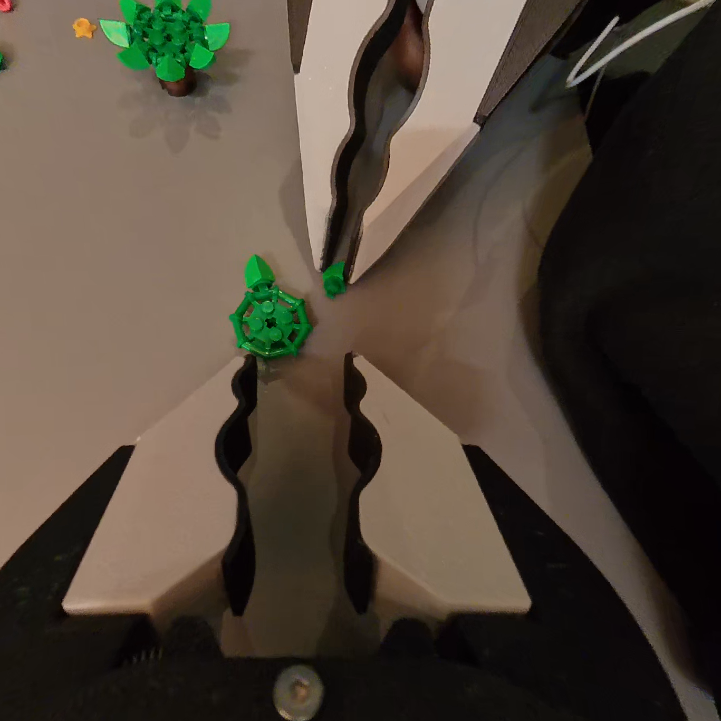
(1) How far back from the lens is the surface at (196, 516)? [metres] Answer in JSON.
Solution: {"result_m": 0.071}
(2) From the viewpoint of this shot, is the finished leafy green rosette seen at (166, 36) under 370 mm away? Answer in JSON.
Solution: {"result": true}
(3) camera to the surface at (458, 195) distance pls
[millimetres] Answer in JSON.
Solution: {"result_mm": 208}
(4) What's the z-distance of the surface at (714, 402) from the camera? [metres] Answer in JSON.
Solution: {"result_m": 0.117}
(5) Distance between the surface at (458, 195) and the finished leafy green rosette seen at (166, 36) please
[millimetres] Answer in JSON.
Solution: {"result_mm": 140}
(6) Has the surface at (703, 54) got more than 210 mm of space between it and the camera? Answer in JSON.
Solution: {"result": false}
